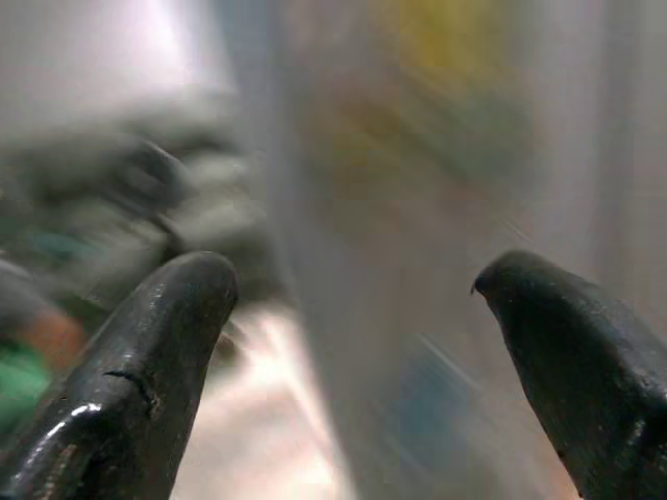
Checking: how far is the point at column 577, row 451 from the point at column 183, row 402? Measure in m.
0.068 m
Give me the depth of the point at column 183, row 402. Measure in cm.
7.1 cm
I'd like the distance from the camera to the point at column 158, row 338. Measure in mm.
68 mm
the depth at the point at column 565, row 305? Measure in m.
0.074 m
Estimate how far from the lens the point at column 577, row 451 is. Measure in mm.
70 mm
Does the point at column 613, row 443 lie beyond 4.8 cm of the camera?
yep
